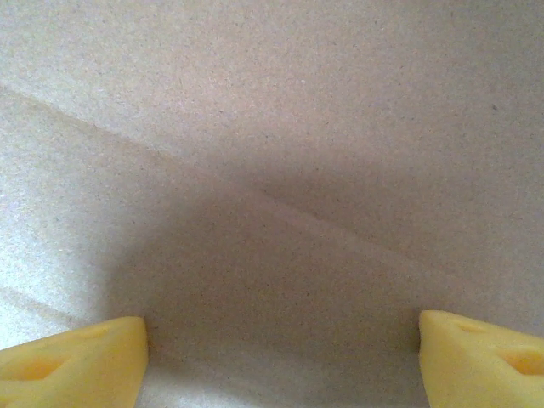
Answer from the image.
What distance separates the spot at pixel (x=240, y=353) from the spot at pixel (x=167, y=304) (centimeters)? Around 2.4 cm
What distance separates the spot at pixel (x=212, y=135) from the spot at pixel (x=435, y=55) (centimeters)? Around 6.3 cm
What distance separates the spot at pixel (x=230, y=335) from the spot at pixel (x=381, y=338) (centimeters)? Around 4.2 cm
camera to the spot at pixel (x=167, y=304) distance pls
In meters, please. Around 0.092 m
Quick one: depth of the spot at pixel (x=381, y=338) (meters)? Around 0.093 m
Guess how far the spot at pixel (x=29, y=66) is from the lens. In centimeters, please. Around 8.8 cm
